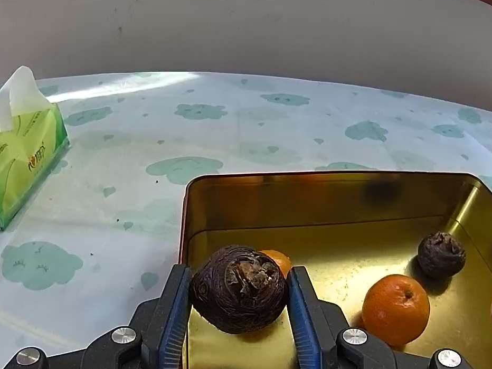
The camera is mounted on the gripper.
estimated width of the dark wrinkled fruit at column 237, row 290	3.2 cm
distance camera to the dark wrinkled fruit at column 237, row 290	10.6 cm
